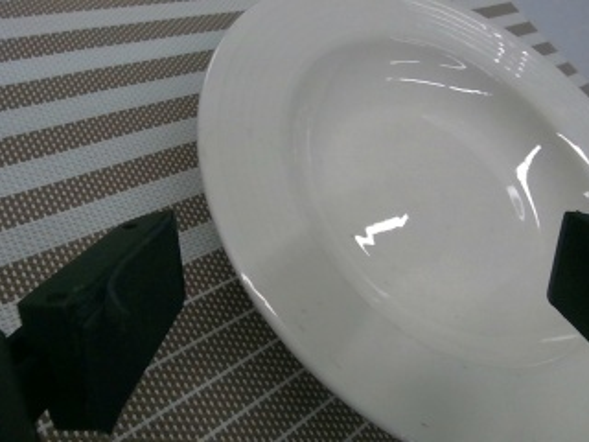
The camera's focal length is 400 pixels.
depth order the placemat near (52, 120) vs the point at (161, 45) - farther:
the point at (161, 45)
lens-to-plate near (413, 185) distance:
177 mm
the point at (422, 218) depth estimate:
170 mm
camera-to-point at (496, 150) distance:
201 mm
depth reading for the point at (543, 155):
195 mm
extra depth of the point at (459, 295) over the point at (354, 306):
39 mm
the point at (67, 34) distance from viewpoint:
169 mm
